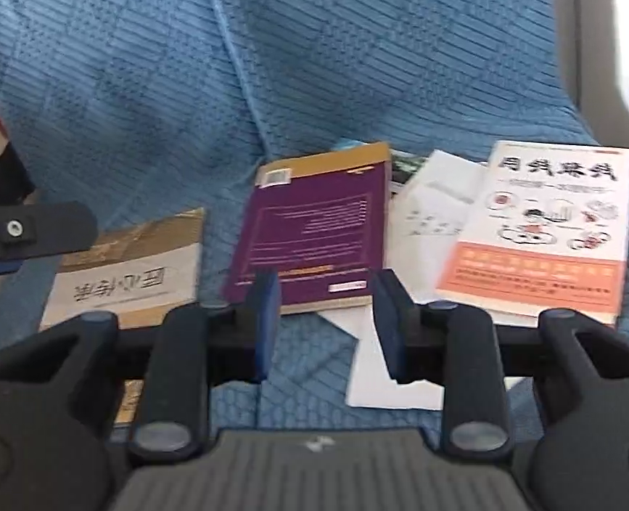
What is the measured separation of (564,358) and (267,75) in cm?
52.0

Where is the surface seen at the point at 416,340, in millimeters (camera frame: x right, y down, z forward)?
(19, 16, 97)

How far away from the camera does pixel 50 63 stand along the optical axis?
577mm

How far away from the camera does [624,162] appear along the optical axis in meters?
0.45

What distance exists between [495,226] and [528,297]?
8.5 cm

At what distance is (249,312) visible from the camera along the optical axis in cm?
10.4

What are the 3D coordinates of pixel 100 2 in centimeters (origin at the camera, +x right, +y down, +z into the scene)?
(-24.5, -27.5, 52.5)

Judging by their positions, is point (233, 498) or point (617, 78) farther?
point (617, 78)

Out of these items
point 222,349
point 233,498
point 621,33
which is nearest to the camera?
point 233,498

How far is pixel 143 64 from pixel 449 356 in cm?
58.7

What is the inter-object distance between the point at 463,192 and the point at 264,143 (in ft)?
0.80

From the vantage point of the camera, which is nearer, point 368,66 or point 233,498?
point 233,498

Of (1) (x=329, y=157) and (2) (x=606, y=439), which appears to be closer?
(2) (x=606, y=439)

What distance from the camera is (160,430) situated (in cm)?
6.4

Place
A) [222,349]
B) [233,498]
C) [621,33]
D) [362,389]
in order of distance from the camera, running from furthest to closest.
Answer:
1. [621,33]
2. [362,389]
3. [222,349]
4. [233,498]

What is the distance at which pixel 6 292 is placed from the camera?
1.952 feet

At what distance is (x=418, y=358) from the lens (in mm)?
97

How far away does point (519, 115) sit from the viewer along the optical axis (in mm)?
561

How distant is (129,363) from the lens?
0.09m

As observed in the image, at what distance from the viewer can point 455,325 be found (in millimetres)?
94

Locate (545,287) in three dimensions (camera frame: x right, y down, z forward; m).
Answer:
(0.177, 0.030, 0.392)

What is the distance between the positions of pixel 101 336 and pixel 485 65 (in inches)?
21.76

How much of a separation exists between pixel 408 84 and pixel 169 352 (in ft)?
1.77
